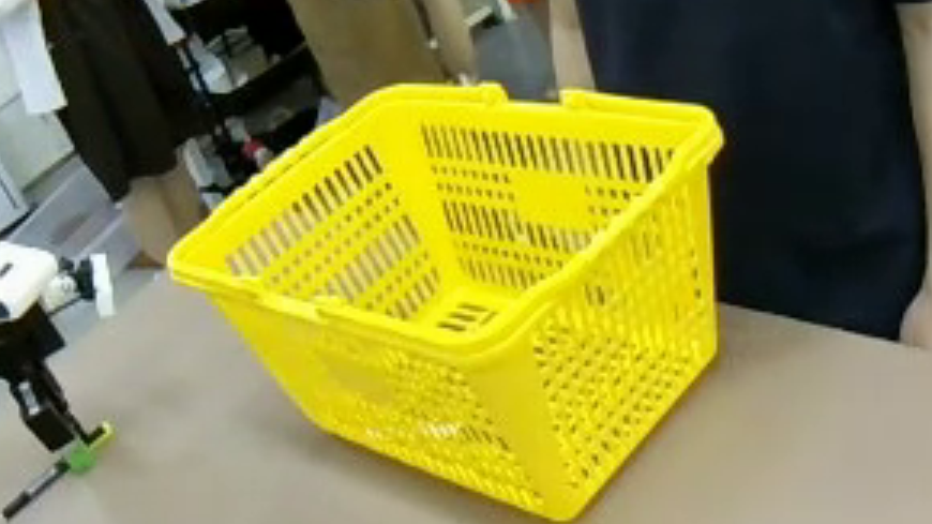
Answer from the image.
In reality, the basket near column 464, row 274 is 37.7cm wide.
